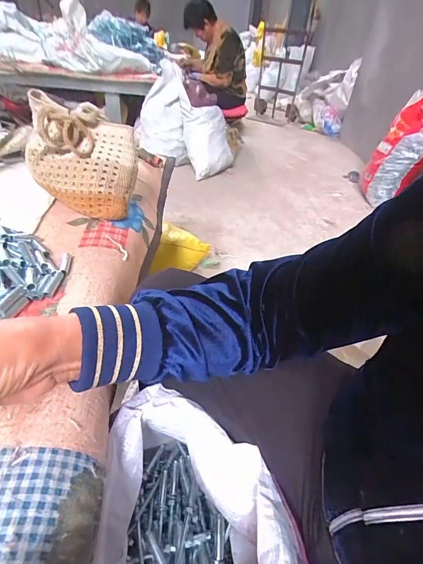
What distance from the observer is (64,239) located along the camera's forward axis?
0.52 m

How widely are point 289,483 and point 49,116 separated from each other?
0.63 metres

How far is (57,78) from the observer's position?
2002 mm

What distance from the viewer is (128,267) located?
1.688 ft

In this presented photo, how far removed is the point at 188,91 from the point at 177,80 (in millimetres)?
115

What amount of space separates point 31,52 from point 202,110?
1181 millimetres

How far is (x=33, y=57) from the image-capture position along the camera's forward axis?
2.13m

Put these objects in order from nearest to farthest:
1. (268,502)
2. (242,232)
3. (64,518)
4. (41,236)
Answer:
(64,518), (268,502), (41,236), (242,232)

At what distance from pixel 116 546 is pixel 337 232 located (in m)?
1.71

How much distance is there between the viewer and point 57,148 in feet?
1.77

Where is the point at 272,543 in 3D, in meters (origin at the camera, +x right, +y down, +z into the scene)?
(0.059, 0.251, 0.311)

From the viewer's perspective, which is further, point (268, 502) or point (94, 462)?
point (268, 502)

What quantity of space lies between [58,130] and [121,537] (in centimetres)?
56.2

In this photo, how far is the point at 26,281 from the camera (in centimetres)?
42.5

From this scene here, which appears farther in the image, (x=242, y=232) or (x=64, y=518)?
(x=242, y=232)

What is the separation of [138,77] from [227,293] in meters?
2.36

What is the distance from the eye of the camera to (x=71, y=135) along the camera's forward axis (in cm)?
53.8

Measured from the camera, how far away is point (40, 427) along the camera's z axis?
0.29m

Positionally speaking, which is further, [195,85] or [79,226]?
[195,85]

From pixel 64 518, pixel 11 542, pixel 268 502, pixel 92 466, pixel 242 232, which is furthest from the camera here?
pixel 242 232

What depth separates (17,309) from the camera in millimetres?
393

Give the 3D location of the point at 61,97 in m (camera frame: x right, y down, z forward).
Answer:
(-0.996, -1.221, 2.132)

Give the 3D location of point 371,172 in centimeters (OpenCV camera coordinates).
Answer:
(99.4, -67.5, 200.1)
